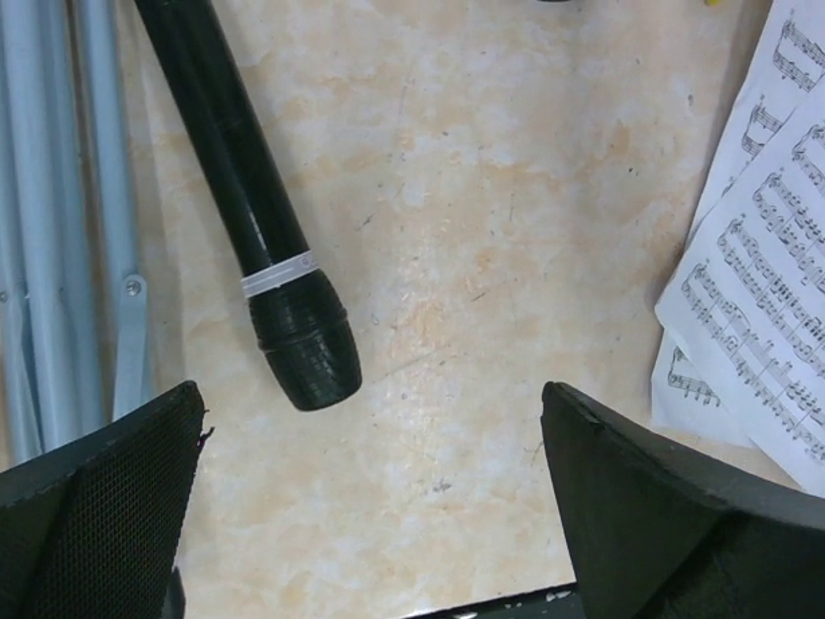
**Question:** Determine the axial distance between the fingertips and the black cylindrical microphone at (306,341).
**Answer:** About 82 mm.

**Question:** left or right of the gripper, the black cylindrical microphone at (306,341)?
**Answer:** Left.

